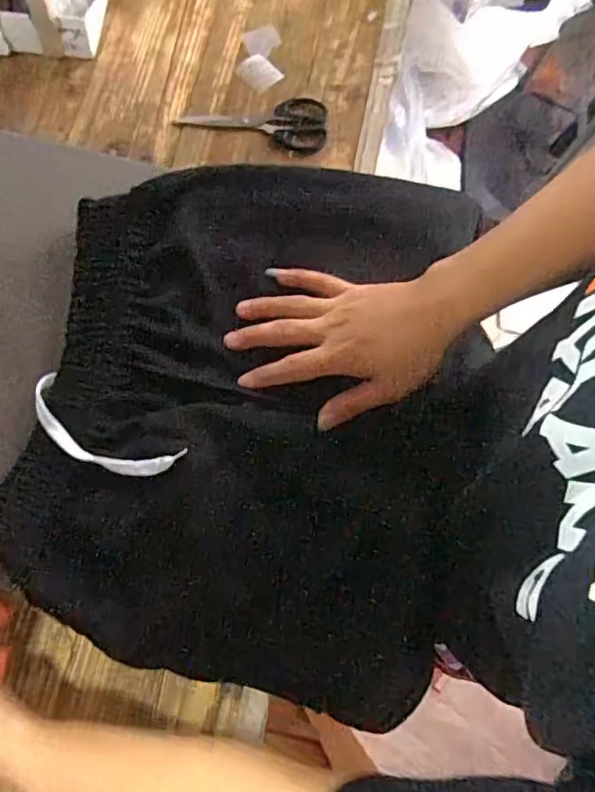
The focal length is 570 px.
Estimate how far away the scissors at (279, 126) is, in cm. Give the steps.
Edges: (181, 116), (322, 148)
Real size across the view ≈ 17.2 cm
Size in pixels = √((322 − 181)² + (148 − 116)²) = 145 px
Depth = focal length × real size ÷ size in pixels = 570 × 17.2 ÷ 145 = 67.6 cm
